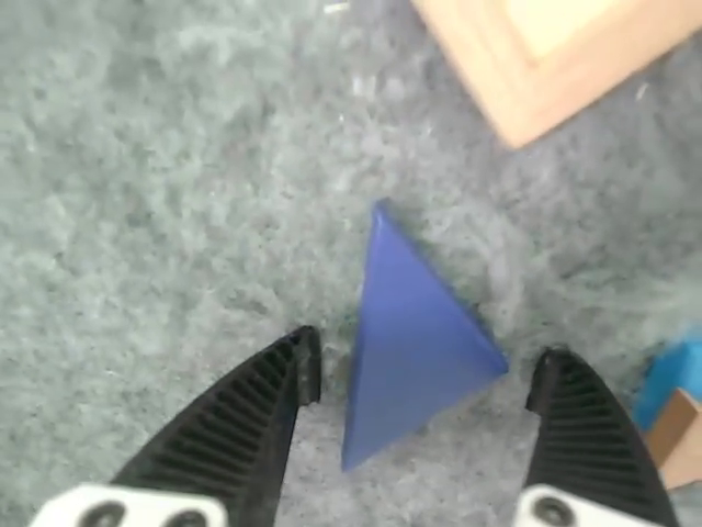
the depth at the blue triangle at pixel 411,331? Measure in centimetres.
I'd say 10.9 centimetres.

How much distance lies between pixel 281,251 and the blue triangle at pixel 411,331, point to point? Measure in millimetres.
~33 millimetres

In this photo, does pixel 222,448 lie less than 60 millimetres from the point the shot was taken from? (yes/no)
no

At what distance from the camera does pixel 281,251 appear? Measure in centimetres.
Roughly 10.7 centimetres.

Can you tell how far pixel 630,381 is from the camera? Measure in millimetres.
Somewhere near 122 millimetres.

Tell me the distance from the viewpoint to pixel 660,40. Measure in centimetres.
Approximately 8.2 centimetres.

